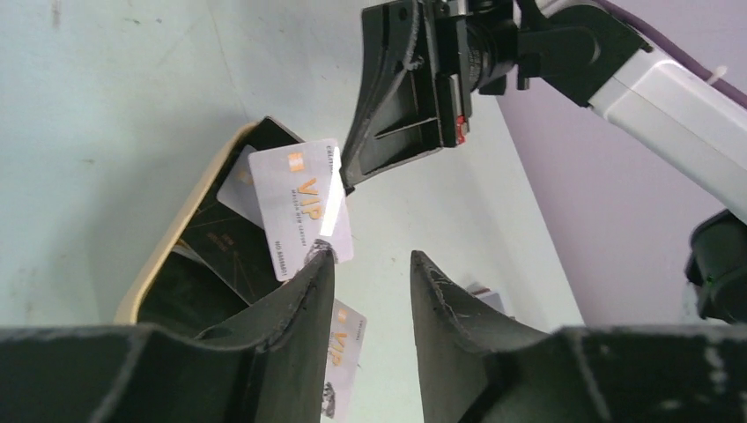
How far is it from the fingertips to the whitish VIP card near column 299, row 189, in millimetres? 96
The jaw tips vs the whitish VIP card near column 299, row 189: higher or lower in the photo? lower
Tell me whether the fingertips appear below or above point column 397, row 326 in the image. above
